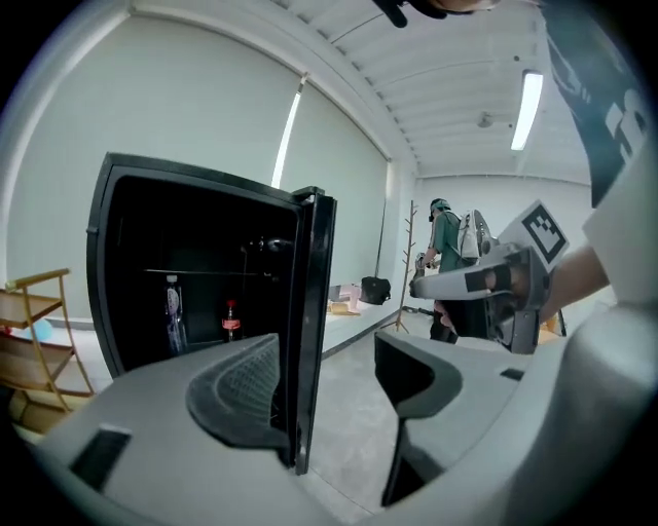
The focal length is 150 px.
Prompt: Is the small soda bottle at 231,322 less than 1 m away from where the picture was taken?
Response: Yes.

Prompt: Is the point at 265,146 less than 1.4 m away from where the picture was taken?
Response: Yes.

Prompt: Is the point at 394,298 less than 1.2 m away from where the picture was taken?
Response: No.

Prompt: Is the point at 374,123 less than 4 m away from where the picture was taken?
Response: Yes.

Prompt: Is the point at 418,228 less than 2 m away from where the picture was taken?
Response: No.

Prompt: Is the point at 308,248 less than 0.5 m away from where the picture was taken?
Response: Yes.

